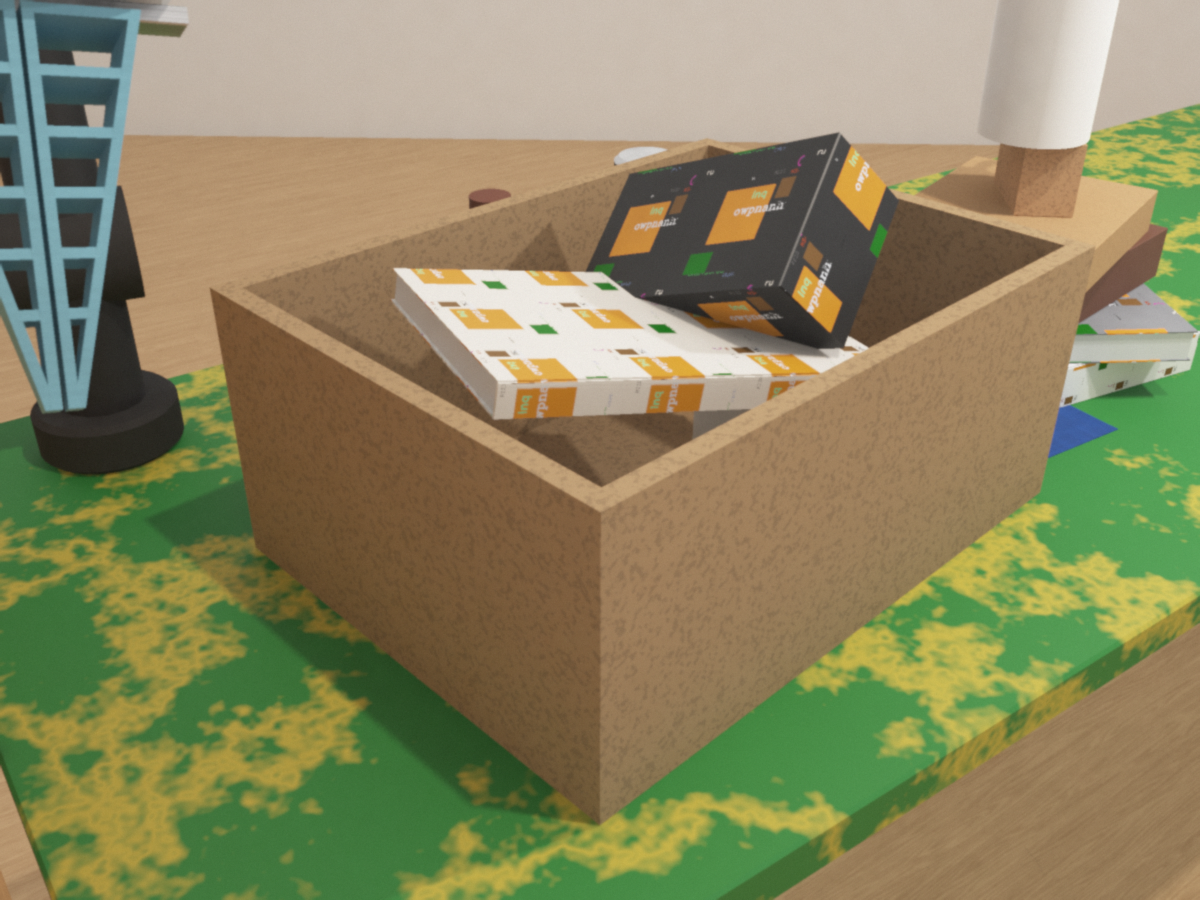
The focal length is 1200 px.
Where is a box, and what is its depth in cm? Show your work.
Position in the image: (754, 238)
Edges: (718, 320), (767, 146)
Size in the image = √((767 − 718)² + (320 − 146)²) = 181 px
True size ≈ 10.2 cm
Distance = focal length × true size / size in the image = 1200 × 10.2 / 181 = 67.6 cm
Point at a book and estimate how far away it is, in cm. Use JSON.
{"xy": [594, 346], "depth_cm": 60.3}
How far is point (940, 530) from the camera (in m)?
0.689
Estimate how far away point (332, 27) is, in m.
4.160
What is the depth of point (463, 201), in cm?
376.1
